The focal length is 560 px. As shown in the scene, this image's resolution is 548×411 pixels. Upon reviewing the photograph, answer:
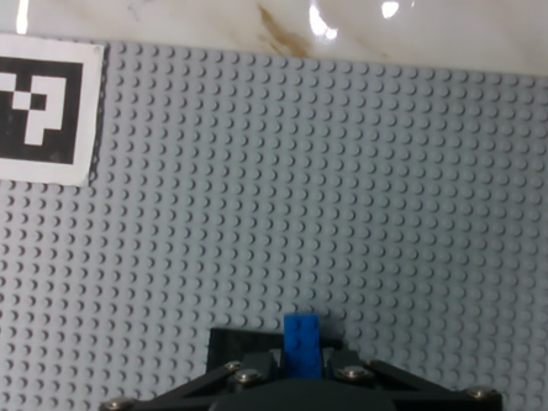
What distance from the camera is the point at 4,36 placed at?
0.29m

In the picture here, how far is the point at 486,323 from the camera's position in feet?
0.86

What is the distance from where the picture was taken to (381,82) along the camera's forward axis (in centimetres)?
27.0

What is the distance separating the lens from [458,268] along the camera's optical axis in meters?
0.26

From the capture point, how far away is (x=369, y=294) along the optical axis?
0.877 ft

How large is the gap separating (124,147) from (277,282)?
10.0 cm

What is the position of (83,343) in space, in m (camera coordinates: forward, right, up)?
(0.280, -0.093, -0.067)

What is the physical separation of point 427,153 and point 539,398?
0.417 feet

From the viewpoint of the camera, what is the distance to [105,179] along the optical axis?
0.28 metres

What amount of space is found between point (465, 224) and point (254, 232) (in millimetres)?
102

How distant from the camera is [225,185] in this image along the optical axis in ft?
0.90

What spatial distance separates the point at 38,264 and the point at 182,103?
0.11m

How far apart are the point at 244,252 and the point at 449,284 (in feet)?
0.33

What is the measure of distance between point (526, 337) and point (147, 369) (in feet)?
0.60

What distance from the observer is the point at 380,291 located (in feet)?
0.88

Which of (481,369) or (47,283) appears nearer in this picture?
(481,369)

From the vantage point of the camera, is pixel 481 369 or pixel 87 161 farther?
pixel 87 161

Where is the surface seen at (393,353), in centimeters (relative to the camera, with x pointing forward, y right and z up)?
(26.4, 5.7, -7.1)

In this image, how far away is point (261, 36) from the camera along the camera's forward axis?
0.28 m

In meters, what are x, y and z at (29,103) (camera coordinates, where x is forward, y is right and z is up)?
(0.285, -0.120, 0.050)
